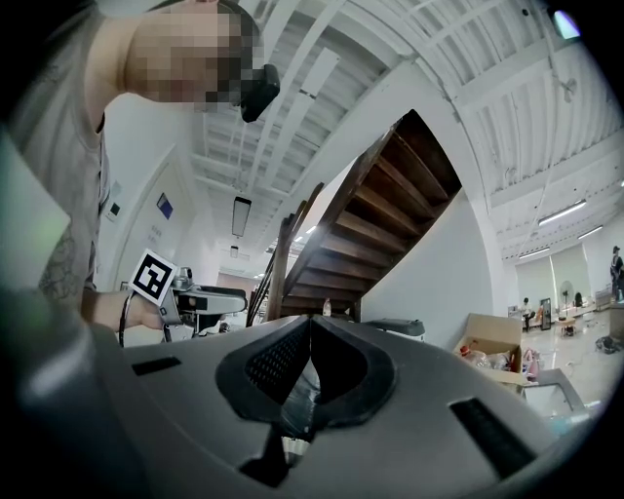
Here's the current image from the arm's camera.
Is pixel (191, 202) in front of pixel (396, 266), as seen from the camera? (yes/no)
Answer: Yes.
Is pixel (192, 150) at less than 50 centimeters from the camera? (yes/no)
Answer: No.
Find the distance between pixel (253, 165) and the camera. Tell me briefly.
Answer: Somewhere near 110.5 centimeters.
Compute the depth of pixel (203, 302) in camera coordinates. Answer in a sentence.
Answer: It's roughly 20.2 centimeters from the lens.
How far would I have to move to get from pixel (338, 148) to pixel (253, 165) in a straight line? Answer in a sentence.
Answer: The distance is about 70.6 centimeters.
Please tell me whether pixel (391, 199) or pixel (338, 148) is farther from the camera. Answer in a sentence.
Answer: Pixel (391, 199) sits farther back.
